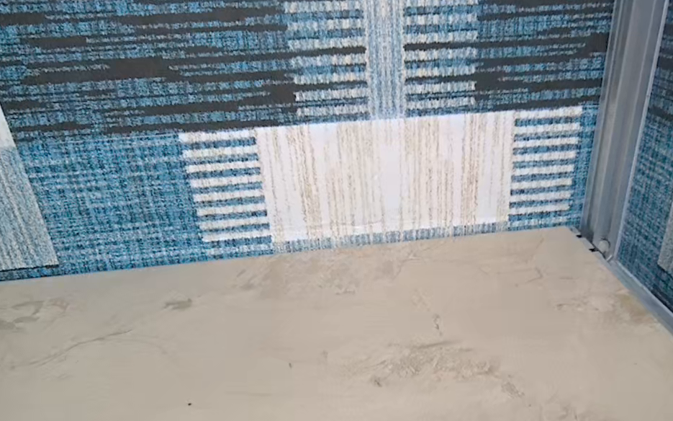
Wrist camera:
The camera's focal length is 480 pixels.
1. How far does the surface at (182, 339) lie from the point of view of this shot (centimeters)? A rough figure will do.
38
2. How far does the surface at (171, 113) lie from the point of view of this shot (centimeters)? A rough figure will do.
49
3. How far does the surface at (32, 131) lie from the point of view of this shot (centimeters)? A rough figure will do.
49
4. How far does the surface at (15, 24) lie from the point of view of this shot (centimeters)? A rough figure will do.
46
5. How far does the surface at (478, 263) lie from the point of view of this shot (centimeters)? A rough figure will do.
43
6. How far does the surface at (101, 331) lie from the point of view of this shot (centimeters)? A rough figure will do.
40
